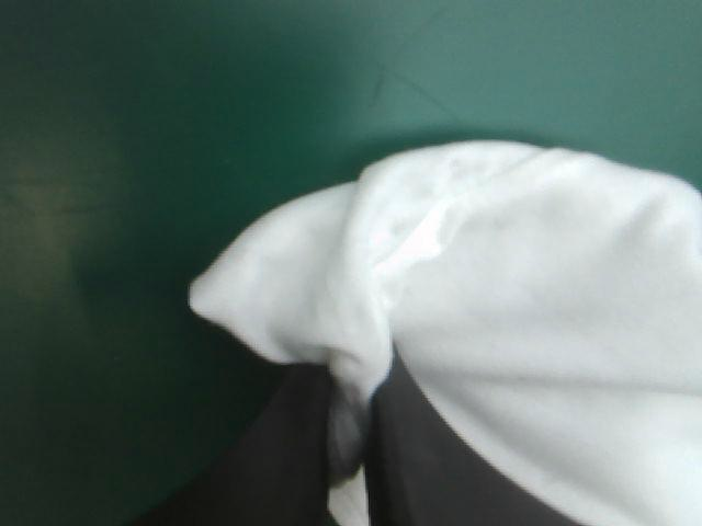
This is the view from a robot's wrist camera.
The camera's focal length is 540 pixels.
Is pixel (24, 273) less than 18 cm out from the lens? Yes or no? Yes
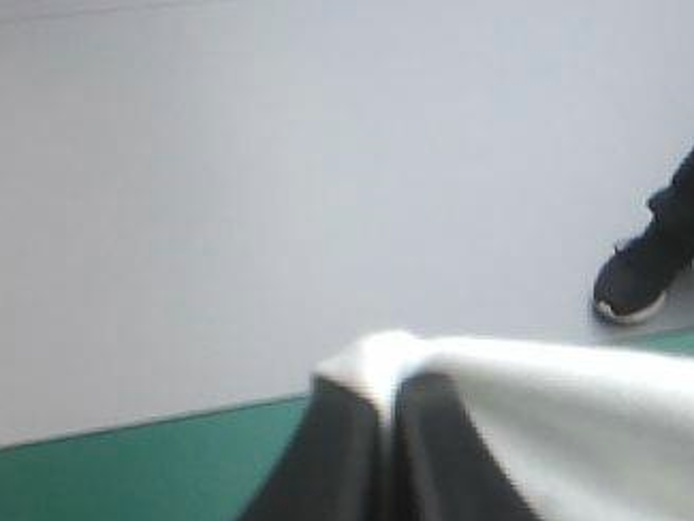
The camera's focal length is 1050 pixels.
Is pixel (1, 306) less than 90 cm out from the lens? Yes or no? No
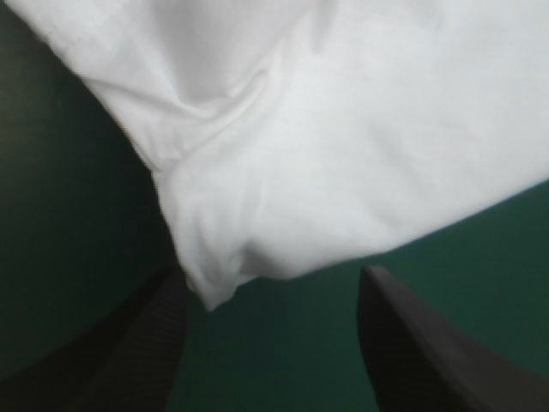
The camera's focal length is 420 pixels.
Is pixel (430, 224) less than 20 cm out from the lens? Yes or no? Yes
